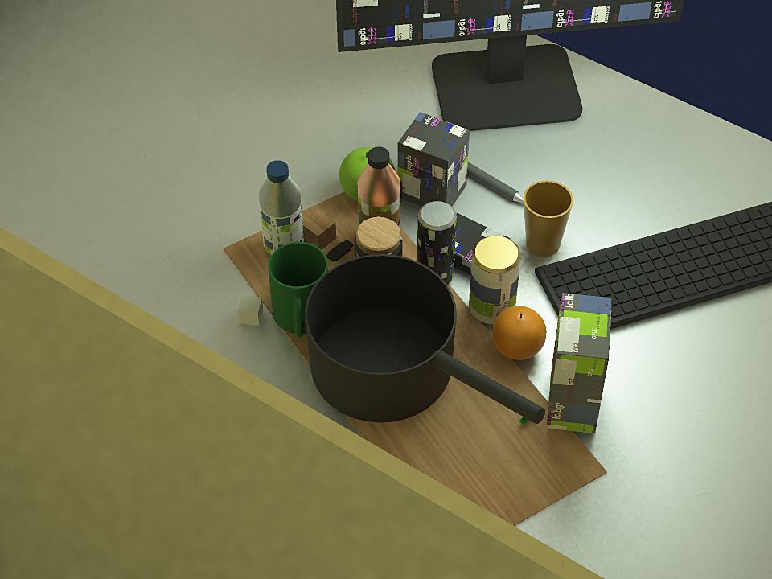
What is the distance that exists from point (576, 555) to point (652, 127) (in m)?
0.77

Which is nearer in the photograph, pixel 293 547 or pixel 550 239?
pixel 293 547

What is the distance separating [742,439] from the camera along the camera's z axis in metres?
2.10

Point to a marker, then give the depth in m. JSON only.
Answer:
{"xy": [494, 183], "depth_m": 2.361}

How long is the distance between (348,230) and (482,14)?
384mm

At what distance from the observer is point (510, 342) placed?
2.13 metres

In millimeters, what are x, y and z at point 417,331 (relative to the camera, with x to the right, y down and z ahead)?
(44, 59, 2201)

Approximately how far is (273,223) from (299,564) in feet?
2.11

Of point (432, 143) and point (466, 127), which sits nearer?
point (432, 143)

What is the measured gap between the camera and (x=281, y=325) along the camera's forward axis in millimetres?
2204

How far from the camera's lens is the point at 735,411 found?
2.12 meters

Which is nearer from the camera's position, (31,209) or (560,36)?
(31,209)

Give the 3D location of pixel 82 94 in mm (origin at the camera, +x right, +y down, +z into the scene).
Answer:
(-480, -308, 2502)

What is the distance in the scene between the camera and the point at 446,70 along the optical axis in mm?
2519

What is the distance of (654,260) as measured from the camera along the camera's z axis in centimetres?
226.6

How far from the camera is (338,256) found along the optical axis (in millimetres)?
2282

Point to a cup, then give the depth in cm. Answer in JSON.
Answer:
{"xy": [546, 216], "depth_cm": 221.0}

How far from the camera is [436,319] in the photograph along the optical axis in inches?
86.09

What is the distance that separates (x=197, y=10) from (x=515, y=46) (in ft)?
1.81
